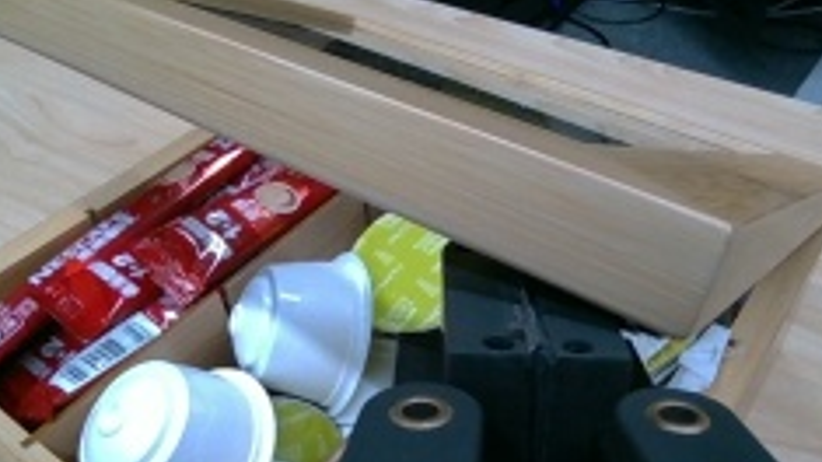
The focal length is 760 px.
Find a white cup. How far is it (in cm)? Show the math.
Location: (302, 313)
Opposite edges: (232, 330), (369, 330)
Span in the image = 369 - 232 = 137 px
True span ≈ 4.2 cm
Depth = focal length × true span / span in the image = 760 × 4.2 / 137 = 23.3 cm
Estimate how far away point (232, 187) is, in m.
0.285
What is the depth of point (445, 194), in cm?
9.3
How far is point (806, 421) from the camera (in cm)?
28.7
